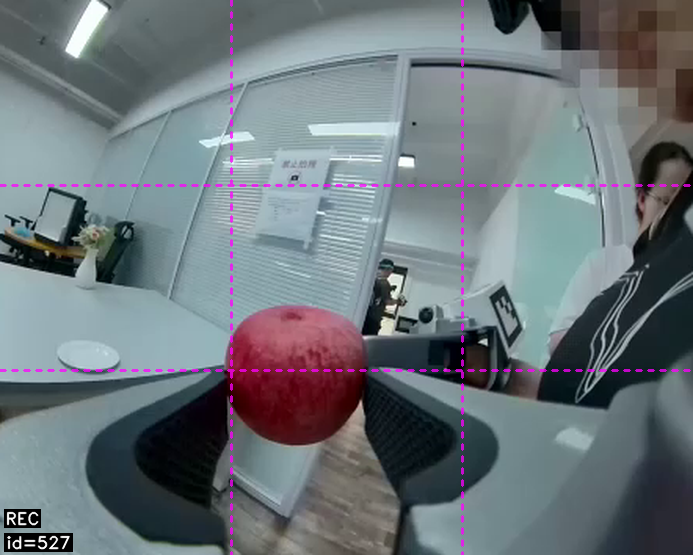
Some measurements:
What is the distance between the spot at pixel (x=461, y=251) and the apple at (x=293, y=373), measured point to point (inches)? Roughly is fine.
159in or so.
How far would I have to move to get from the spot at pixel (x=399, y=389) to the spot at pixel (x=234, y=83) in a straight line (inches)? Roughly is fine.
Roughly 86in.
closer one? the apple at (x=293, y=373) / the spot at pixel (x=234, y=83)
The apple at (x=293, y=373), by the look of it.
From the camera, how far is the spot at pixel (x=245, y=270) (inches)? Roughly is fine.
It's about 43in away.
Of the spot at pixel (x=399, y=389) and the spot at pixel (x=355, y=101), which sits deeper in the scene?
The spot at pixel (x=355, y=101), by depth.
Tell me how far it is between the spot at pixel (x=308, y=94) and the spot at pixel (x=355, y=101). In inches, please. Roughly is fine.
Close to 13in.
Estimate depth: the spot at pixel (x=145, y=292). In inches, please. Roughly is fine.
Roughly 45in.
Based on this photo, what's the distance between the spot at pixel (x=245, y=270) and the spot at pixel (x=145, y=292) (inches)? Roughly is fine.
They're about 29in apart.
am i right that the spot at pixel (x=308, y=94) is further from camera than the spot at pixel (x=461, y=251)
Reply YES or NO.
NO.
